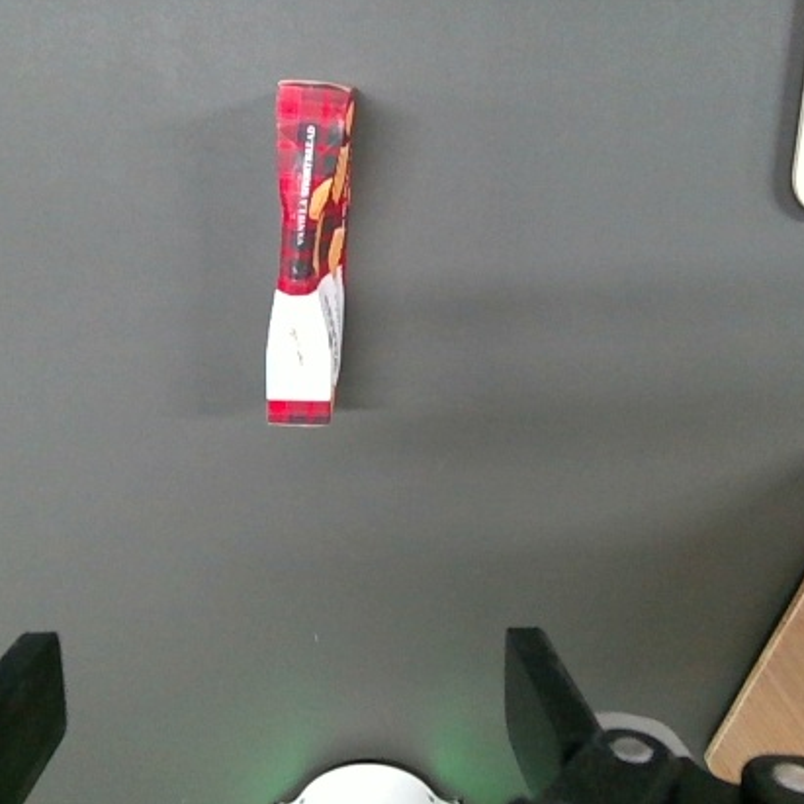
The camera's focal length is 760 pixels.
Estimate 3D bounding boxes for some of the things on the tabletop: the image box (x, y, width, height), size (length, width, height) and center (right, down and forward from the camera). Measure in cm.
- red snack packet: [266, 82, 88, 344], [20.3, 4.5, 10.5], [-5.9, -9.7, 49.4] cm

